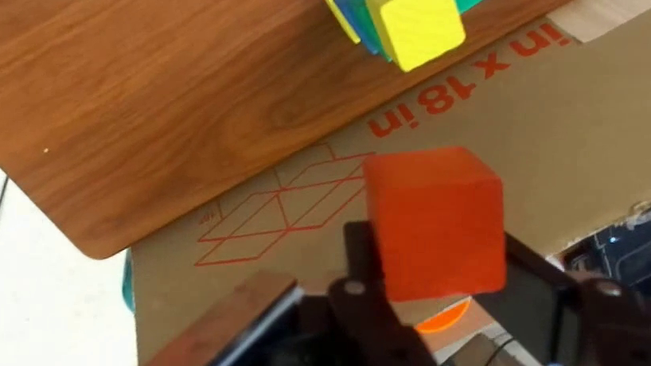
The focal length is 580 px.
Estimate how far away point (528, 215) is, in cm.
33.2
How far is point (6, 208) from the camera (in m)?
1.21
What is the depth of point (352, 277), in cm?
13.1
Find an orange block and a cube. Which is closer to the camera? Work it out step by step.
Orange block: pixel (435, 208), depth ≈ 13.9 cm
Cube: pixel (415, 13), depth ≈ 24.3 cm
Comparison: 13.9 < 24.3
Closer: orange block
